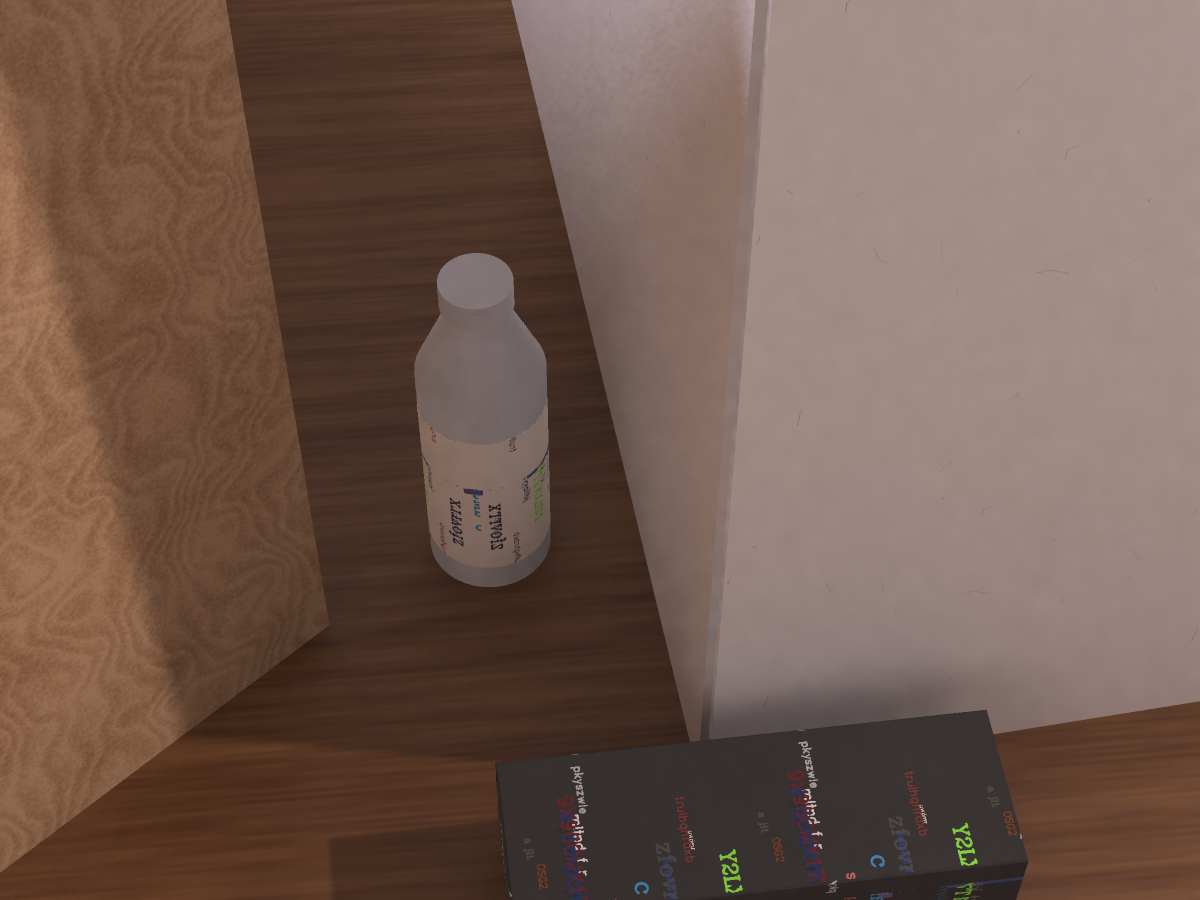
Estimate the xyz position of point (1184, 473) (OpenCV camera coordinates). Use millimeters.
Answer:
(214, 9, 807)

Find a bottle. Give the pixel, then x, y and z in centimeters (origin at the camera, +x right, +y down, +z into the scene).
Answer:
(483, 428), at (-4.7, -0.9, 89.2)

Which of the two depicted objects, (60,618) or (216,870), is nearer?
(60,618)

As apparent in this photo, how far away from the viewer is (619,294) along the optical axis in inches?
37.54

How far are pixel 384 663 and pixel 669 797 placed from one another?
17.3cm

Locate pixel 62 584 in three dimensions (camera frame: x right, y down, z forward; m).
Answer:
(-0.197, 0.049, 0.809)

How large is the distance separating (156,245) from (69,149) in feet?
0.206

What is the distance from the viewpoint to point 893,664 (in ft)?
2.869

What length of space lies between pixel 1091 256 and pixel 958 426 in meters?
0.085

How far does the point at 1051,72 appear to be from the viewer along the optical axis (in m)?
0.634

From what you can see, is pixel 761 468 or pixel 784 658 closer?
pixel 761 468

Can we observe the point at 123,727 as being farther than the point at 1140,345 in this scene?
Yes

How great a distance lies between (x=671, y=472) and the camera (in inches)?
34.44

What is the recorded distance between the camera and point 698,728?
2.954ft

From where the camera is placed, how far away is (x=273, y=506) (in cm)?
88.0

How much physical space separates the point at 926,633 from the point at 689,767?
107mm

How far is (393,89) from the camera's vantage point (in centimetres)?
118.1

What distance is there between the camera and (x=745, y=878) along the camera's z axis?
2.675 ft
